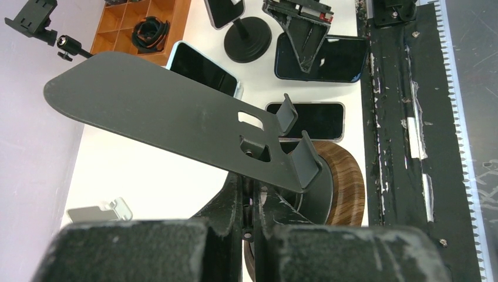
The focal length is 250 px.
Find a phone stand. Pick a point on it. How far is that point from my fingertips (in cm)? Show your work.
Where the fingertips would meet: at (249, 173), depth: about 14.9 cm
Phone stand: at (248, 37), depth: about 56.0 cm
Ahead = object depth - fingertip depth = 56.0 - 14.9 = 41.1 cm
Right of the fingertips: about -0.9 cm
Down from the fingertips: about -24.8 cm
Straight-line distance = sqrt(ahead^2 + right^2 + down^2) = sqrt(41.1^2 + (-0.9)^2 + (-24.8)^2) = 48.0 cm
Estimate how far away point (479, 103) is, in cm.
39.3
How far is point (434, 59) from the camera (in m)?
0.432
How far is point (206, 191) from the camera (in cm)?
51.3
